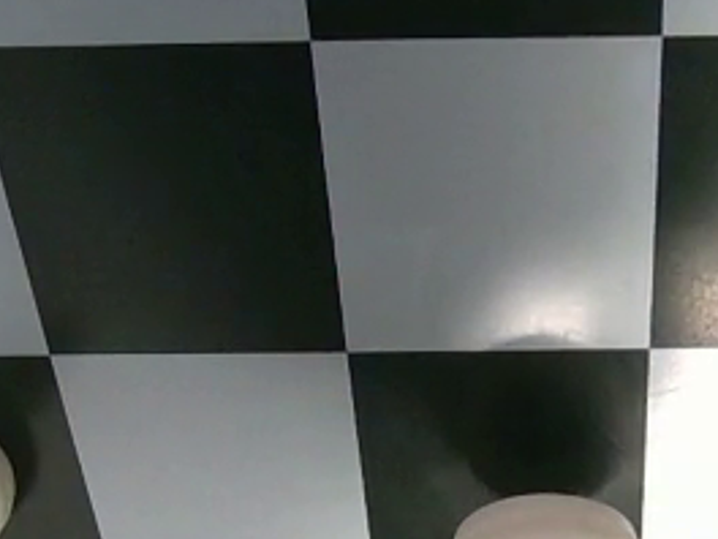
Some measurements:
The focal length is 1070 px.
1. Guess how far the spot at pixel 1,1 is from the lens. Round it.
Around 4 inches.
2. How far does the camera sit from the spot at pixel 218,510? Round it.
Around 5 inches.
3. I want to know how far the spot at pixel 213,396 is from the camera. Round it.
Around 5 inches.
